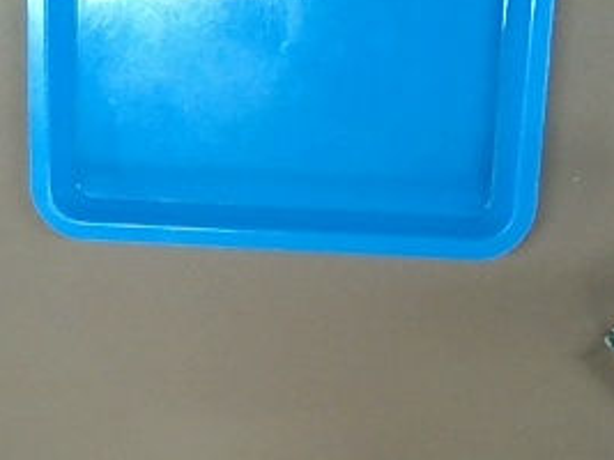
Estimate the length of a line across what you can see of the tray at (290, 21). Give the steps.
True span ≈ 33.4 cm
Edges: (27, 36), (547, 47)
Apparent span = √((547 − 27)² + (47 − 36)²) = 520 px
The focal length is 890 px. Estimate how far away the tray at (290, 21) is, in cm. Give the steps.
Depth = focal length × true span ÷ apparent span = 890 × 33.4 ÷ 520 = 57.2 cm
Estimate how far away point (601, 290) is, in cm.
61.4
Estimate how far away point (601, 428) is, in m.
0.633
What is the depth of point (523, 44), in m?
0.566
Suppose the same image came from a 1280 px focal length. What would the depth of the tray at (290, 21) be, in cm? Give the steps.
Depth = focal length × true span ÷ apparent span = 1280 × 33.4 ÷ 520 = 82.2 cm
